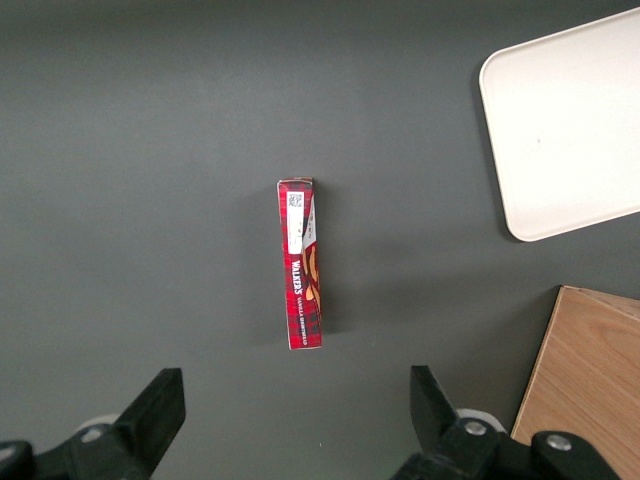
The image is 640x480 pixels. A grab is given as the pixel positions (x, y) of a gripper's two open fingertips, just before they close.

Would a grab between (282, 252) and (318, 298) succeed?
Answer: No

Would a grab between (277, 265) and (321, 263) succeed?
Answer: Yes

